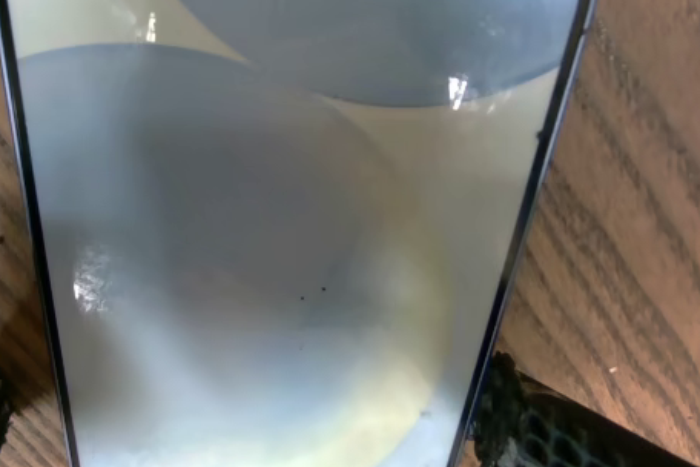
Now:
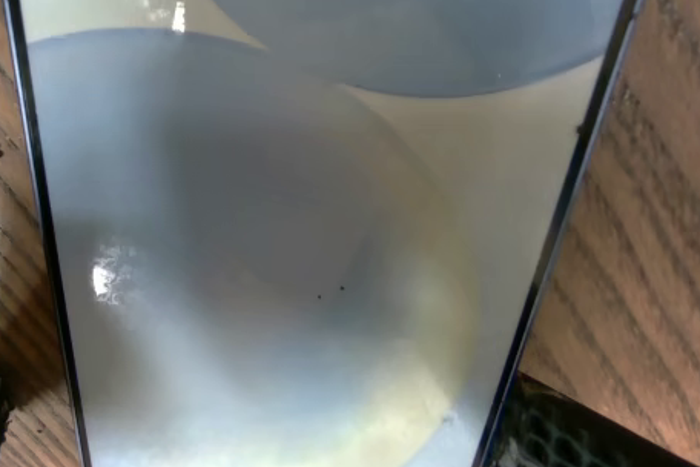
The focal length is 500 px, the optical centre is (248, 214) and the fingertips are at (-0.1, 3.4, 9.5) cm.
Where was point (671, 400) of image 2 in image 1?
[578, 393]
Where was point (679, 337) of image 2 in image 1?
[580, 335]
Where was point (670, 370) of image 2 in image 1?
[574, 366]
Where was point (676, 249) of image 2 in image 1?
[570, 255]
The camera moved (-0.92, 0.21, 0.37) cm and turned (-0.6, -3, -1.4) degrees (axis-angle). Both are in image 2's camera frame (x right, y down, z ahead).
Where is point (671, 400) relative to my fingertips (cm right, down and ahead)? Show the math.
In image 1: (578, 393)
Lens distortion: small
Without the rotation = (578, 393) rotated by (0.6, 3, 1.4) degrees = (611, 402)
Disparity in x = 611 - 671 = -60 px
Pixels from centre = 611 - 248 = 363 px
Depth = (focal length · move right - pixels from centre · move ahead) / disparity = (500 · (-0.92) - 363 · 0.37) / (-60) = (-460 - 134.31) / (-60) = -594.31 / (-60) = 9.9 cm
Right of the camera = (x - centre x) · depth / focal length = (671 - 248) · 9.9 / 500 = 8.4 cm
Down from the camera = (y - centre y) · depth / focal length = (400 - 214) · 9.9 / 500 = 3.7 cm
Offset = (right, down, depth) - fingertips = (8.4, 3.7, 9.9) - (-0.1, 3.4, 9.5) = (8.5, 0.3, 0.4) cm
Is that point where the fingertips would close? no
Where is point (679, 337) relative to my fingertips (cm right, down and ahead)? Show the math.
In image 1: (580, 335)
Lens distortion: small
Without the rotation = (580, 335) rotated by (0.6, 3, 1.4) degrees = (615, 343)
Disparity in x = 615 - 679 = -64 px
Pixels from centre = 615 - 248 = 367 px
Depth = (focal length · move right - pixels from centre · move ahead) / disparity = (500 · (-0.92) - 367 · 0.37) / (-64) = (-460 - 135.79) / (-64) = -595.79 / (-64) = 9.3 cm
Right of the camera = (x - centre x) · depth / focal length = (679 - 248) · 9.3 / 500 = 8.0 cm
Down from the camera = (y - centre y) · depth / focal length = (337 - 214) · 9.3 / 500 = 2.3 cm
Offset = (right, down, depth) - fingertips = (8.0, 2.3, 9.3) - (-0.1, 3.4, 9.5) = (8.1, -1.1, -0.2) cm
Is that point where the fingertips would close? no
